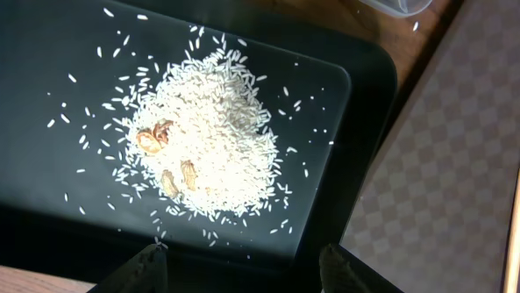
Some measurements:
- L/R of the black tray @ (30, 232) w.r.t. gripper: left
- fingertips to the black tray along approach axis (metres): 0.09
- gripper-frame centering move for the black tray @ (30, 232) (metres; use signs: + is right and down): [-0.15, 0.07]
